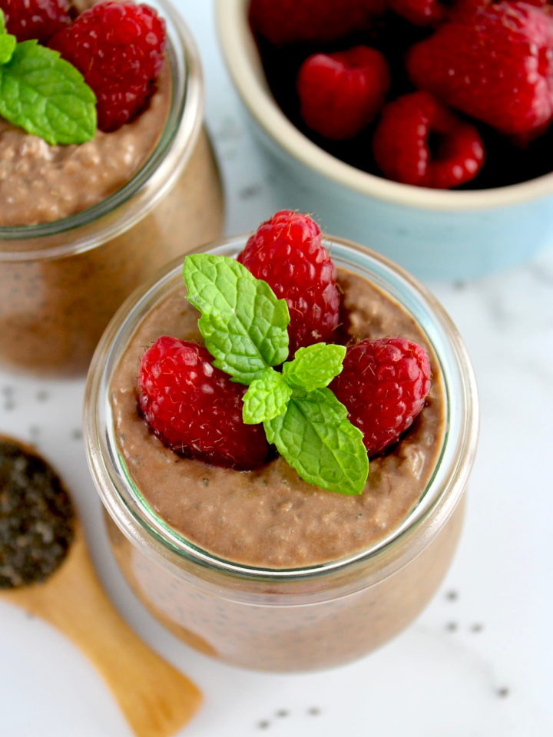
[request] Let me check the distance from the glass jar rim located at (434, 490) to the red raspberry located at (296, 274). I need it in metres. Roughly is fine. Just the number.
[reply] 0.05
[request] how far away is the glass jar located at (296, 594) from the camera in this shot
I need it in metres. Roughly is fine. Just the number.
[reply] 0.25
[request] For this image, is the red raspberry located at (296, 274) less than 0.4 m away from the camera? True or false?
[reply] true
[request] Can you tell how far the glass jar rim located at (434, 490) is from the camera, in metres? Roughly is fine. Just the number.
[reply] 0.25
